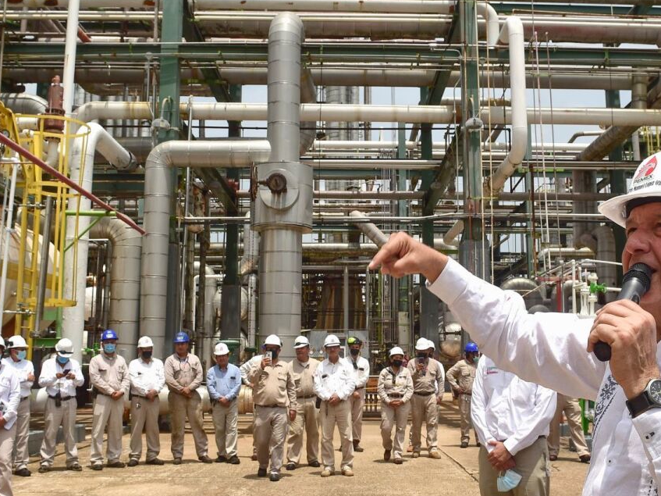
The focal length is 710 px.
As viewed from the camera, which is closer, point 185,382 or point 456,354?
point 185,382

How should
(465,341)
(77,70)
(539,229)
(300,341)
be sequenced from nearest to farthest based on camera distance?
(300,341), (465,341), (77,70), (539,229)

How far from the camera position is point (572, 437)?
10.7 m

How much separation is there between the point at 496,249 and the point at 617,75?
434 inches

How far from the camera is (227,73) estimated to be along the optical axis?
690 inches

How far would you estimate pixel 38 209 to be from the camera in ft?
36.8

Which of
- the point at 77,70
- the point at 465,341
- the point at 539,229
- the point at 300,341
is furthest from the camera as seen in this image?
the point at 539,229

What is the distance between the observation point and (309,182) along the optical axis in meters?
14.2

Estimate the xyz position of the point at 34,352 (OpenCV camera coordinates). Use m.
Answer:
(-6.09, 2.18, 15.23)

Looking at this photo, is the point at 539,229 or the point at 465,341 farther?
the point at 539,229

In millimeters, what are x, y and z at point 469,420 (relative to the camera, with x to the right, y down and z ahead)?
(2493, 3090, 12446)

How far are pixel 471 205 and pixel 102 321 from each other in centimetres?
1291

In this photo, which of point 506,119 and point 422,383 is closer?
point 422,383

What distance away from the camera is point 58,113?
13428 mm

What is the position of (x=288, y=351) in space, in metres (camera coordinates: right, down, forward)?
(-0.79, 1.97, 13.59)

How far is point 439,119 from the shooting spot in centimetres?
1619

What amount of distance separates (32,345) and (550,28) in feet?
41.8

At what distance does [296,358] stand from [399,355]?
5.54 feet

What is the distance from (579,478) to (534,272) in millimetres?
5832

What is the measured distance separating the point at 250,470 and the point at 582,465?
188 inches

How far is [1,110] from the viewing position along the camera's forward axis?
10.7 m

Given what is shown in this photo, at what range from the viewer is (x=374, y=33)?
55.6 ft

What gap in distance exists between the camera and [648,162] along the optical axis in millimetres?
1706
